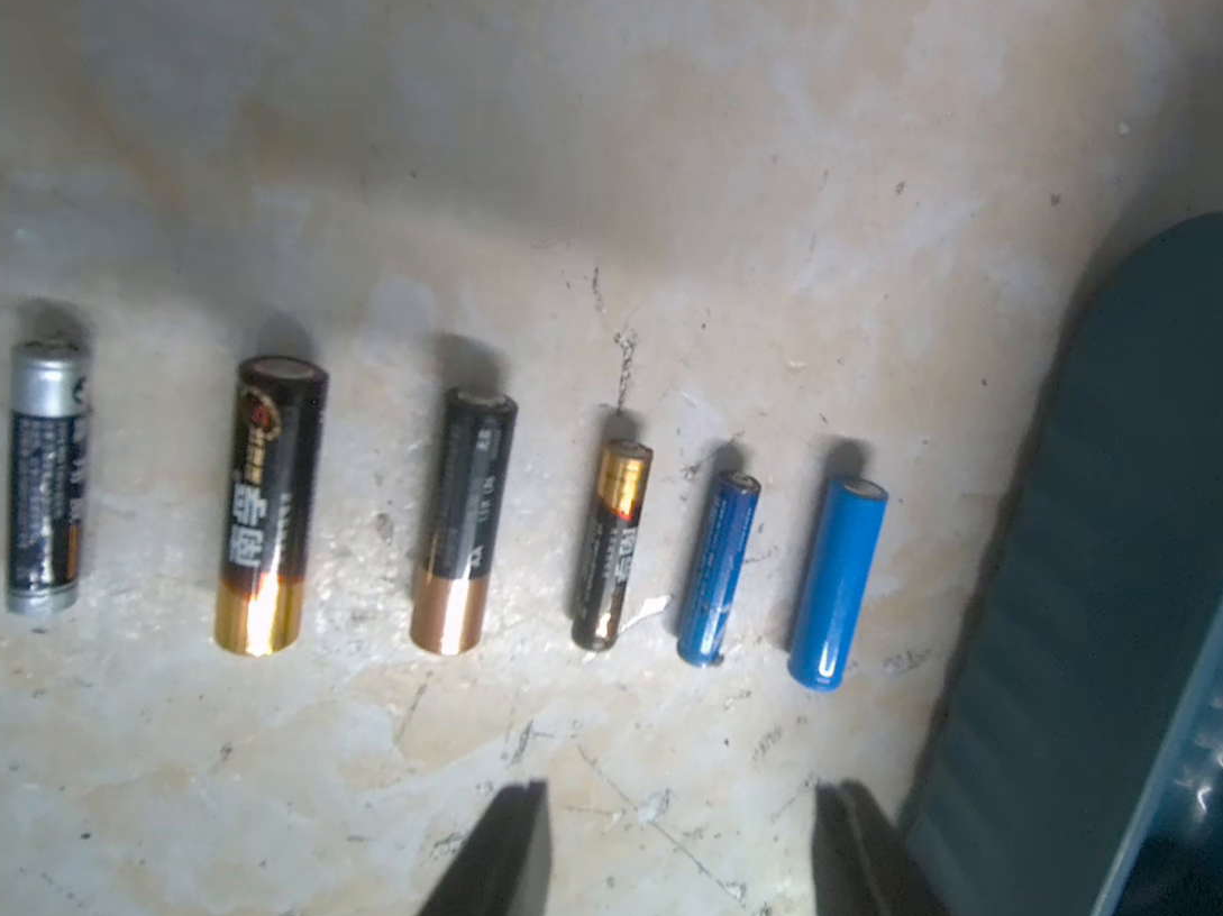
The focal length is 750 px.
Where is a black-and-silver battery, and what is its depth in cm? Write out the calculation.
Pixel: (49, 369)
Edge pixels: (44, 612), (52, 340)
Apparent size = sqrt((52 - 44)**2 + (612 - 340)**2) = 272 px
Physical size ~ 4.3 cm
Distance = focal length * physical size / apparent size = 750 * 4.3 / 272 = 11.9 cm
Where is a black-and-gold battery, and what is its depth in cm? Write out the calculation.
Pixel: (282, 387)
Edge pixels: (253, 654), (285, 357)
Apparent size = sqrt((285 - 253)**2 + (654 - 357)**2) = 299 px
Physical size ~ 5.1 cm
Distance = focal length * physical size / apparent size = 750 * 5.1 / 299 = 12.8 cm
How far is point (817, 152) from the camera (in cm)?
15.7
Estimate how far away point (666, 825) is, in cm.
19.6
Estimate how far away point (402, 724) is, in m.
0.162
